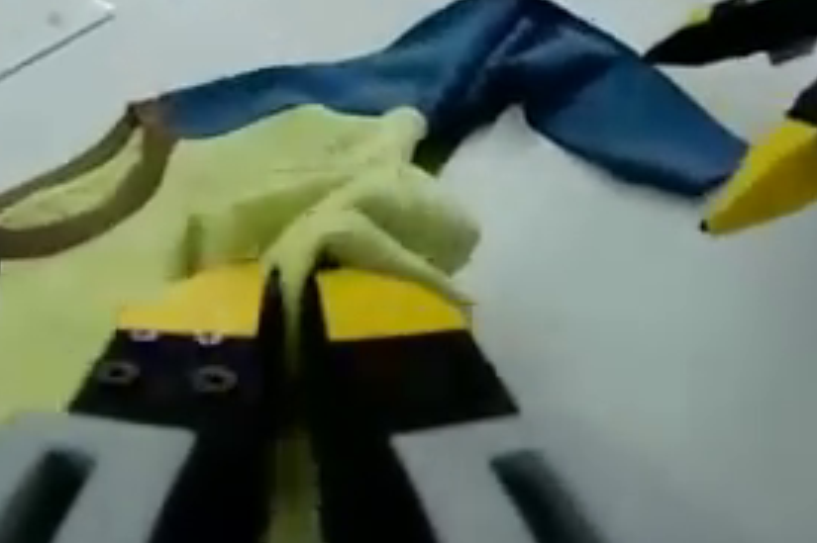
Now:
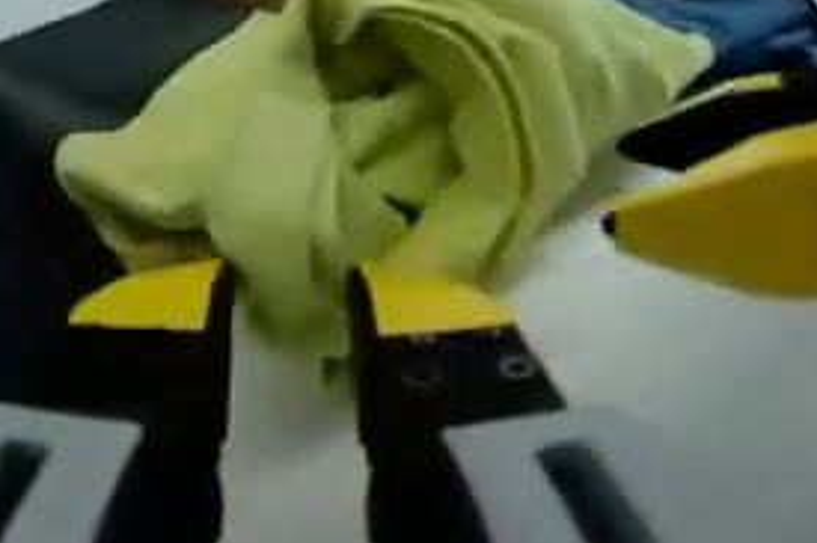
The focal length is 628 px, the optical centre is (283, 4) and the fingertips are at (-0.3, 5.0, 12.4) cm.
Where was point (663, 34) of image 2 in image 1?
[375, 125]
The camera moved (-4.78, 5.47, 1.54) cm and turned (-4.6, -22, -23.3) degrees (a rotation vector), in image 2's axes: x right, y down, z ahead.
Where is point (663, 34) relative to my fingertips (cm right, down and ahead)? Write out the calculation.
Same point in image 1: (375, 125)
Lens distortion: large, but it mostly cancels out here
Corrected for the turn = (375, 125) rotated by (4.6, 22, 23.3) degrees = (584, 167)
Disparity in y = 167 − 34 = 133 px
Pixels from centre = 167 − 4 = 163 px
Depth = (focal length × move down − pixels from centre × move ahead) / disparity = (628 × 5.47 − 163 × 1.54) / 133 = (3435.16 − 251.02) / 133 = 3184.14 / 133 = 23.9 cm
Right of the camera ≈ 16.6 cm
Down from the camera ≈ 1.3 cm
From the fingertips = (right, down, depth) − fingertips = (16.6, 1.3, 23.9) − (-0.3, 5.0, 12.4) = (16.9, -3.7, 11.5) cm
Would closing now pinch that exact spot? no
